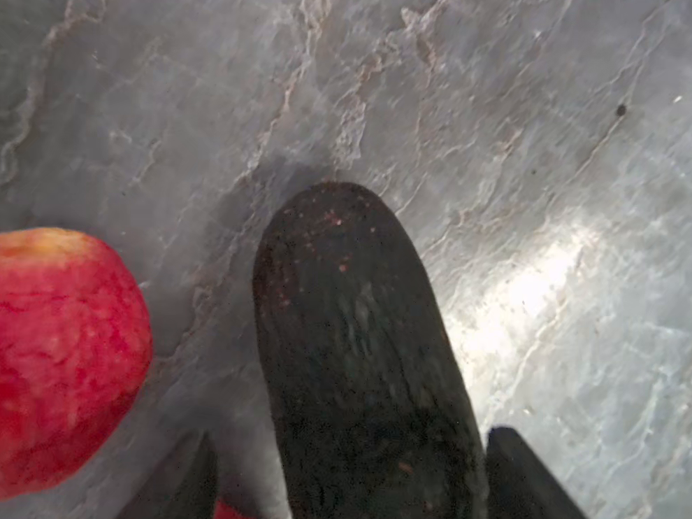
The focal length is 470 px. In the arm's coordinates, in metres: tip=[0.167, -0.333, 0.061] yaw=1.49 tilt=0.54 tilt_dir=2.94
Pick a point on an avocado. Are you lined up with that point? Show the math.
Avocado: pixel (371, 406)
Going straight down, the gripper lands at: (331, 459)
Gap right in the image ≈ 0.009 m
Gap up in the image ≈ 0.010 m
Image right, in the arm's axes = (cos(yaw), sin(yaw)) = (cos(1.49), sin(1.49)) = (0.081, 0.997)
Image up, in the arm's axes = (-sin(yaw), cos(yaw)) = (-0.997, 0.081)
Move = gap right × image right + gap up × image up = 0.009 × (0.081, 0.997) + 0.010 × (-0.997, 0.081) = (-0.009, 0.010) m
New position = tip + move = (0.167, -0.333) + (-0.009, 0.010) = (0.158, -0.323) m
Distance to move = √((-0.009)² + 0.010²) = 0.013 m
Lined up (within 0.02 m)? 0.013 < 0.02, so yes
